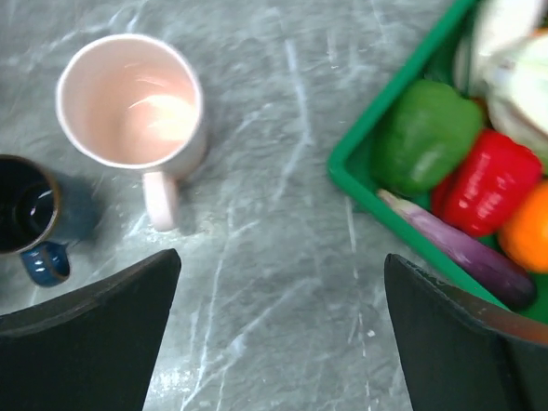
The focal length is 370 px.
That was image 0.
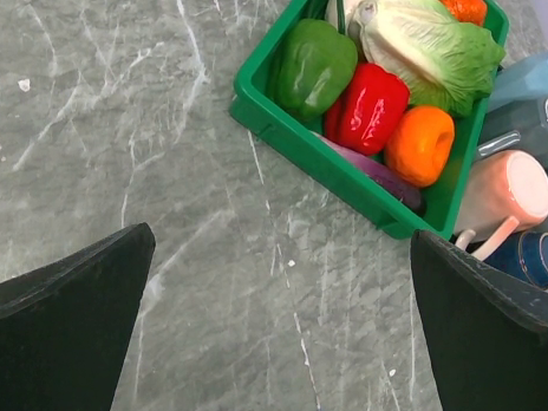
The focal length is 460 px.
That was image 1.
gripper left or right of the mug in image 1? left
